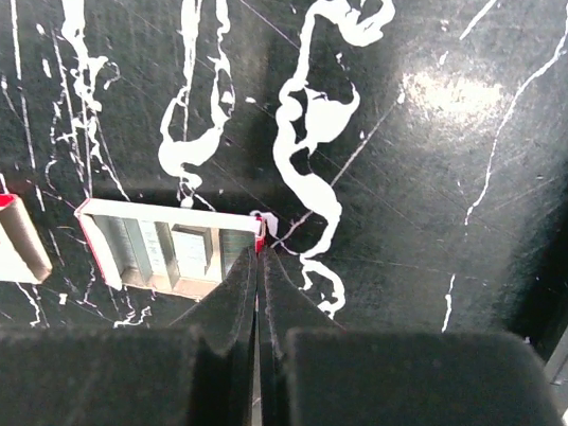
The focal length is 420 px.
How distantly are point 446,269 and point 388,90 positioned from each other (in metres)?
0.070

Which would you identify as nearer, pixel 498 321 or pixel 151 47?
pixel 151 47

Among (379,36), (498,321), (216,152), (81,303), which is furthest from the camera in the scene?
(81,303)

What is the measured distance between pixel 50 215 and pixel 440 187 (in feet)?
0.487

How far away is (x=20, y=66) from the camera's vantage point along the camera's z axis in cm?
12.9

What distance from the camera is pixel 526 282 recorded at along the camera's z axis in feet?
0.492

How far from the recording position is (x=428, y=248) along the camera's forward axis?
0.148m

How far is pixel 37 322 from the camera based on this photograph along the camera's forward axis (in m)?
0.209

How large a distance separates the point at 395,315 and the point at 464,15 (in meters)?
0.111

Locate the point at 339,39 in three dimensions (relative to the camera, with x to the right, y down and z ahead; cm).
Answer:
(1.5, -4.7, 11.2)

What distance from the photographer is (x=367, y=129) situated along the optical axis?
126 mm

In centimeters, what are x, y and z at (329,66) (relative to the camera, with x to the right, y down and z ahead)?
(1.3, -4.1, 11.6)

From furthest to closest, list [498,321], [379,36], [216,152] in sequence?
1. [498,321]
2. [216,152]
3. [379,36]

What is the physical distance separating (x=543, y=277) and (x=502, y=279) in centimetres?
1.3

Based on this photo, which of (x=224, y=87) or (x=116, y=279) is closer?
(x=224, y=87)

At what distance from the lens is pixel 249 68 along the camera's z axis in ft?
0.393

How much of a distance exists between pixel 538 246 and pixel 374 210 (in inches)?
2.17

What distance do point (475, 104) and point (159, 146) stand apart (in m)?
0.098

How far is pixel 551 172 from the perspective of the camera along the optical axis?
0.412 ft

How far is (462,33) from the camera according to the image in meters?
0.107

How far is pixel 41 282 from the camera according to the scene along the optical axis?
0.176m

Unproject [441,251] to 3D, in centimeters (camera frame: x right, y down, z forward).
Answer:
(5.5, 1.3, 14.8)

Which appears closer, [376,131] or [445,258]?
[376,131]
